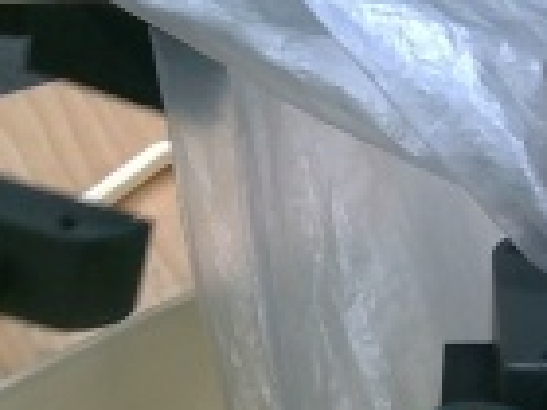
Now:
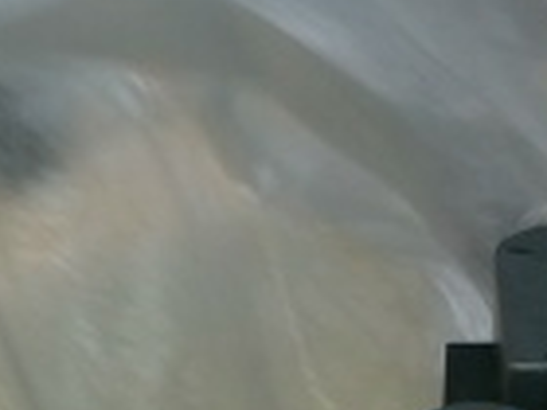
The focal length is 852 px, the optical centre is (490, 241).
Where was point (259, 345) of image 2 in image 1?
[411, 382]
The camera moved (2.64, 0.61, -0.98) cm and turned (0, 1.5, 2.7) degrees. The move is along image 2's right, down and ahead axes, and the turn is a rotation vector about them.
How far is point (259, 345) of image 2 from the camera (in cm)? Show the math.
Same point in image 1: (411, 382)
Lens distortion: small
Corrected for the turn = (411, 382) rotated by (0, -1.5, -2.7) degrees = (395, 386)
Parallax in x = 395 - 259 = 136 px
Pixels from centre = 395 - 490 = -95 px
Depth = (focal length * move right - pixels from centre * move ahead) / parallax = (852 * 2.64 - (-95) * (-0.98)) / 136 = (2249.28 - 93.1) / 136 = 2156.18 / 136 = 15.9 cm
